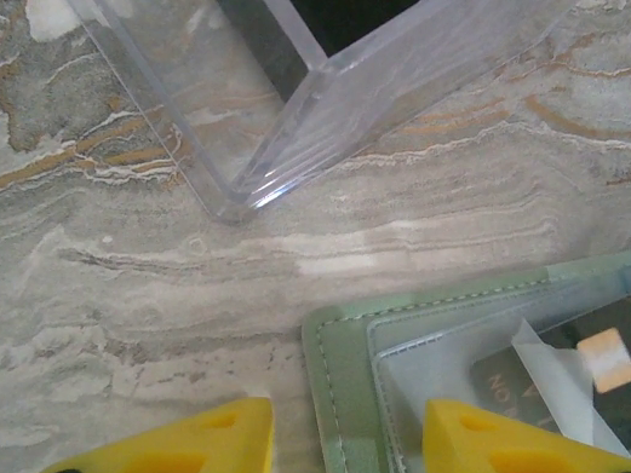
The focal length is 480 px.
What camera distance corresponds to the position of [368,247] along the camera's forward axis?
0.10 m

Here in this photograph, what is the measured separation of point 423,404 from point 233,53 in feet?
0.28

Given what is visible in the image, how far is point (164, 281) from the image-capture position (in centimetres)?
9.7

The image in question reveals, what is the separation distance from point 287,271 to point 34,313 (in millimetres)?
49

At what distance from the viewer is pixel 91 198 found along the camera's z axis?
97 mm

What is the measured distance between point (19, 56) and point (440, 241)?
0.315ft

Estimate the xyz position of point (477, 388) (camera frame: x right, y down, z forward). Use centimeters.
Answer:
(3.4, 3.2, 9.8)

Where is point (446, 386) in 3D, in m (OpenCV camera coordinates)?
(0.028, 0.032, 0.099)

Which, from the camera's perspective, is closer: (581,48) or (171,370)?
(171,370)

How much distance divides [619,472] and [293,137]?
0.07 metres

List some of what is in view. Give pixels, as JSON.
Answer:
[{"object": "clear plastic tray", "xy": [346, 65]}]

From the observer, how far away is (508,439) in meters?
0.07

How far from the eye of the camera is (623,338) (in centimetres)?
9.2

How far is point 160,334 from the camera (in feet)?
0.31

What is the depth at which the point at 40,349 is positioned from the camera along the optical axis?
91mm

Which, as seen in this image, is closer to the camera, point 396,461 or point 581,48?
point 396,461

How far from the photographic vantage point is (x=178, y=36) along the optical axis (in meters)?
0.10
